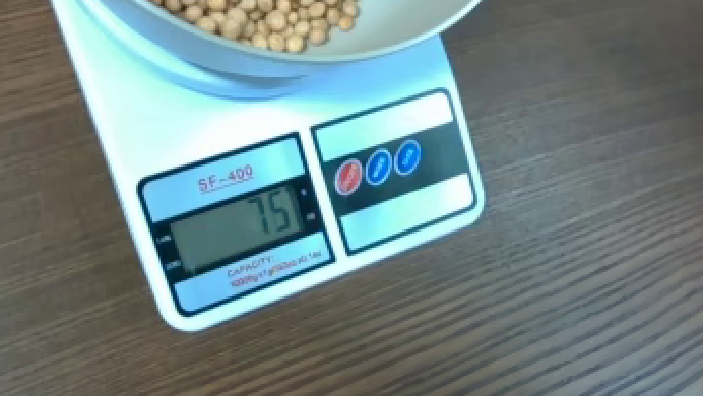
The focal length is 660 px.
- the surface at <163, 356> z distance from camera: 0.254 meters.
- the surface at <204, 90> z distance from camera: 0.245 meters.
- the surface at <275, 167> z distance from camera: 0.261 meters.
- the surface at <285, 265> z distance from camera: 0.263 meters.
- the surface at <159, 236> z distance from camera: 0.242 meters.
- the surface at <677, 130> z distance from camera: 0.368 meters.
